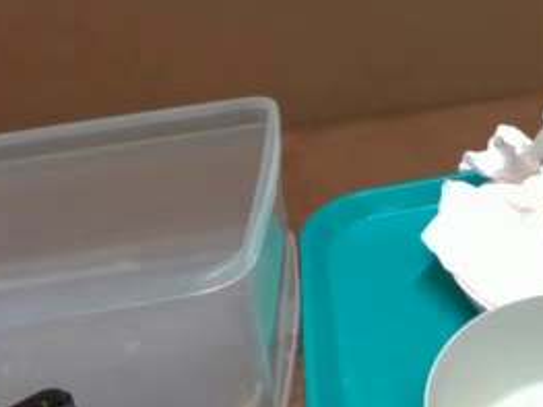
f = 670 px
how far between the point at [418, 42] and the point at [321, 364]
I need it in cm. About 34.5cm, straight-line.
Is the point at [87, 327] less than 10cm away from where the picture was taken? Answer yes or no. no
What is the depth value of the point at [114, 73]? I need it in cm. Somewhere near 63.2cm.
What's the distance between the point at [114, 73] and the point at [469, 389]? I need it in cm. I get 46.3cm.
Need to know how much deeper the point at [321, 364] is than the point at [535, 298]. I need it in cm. My estimate is 6.1cm.
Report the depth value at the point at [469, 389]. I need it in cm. 27.3cm.
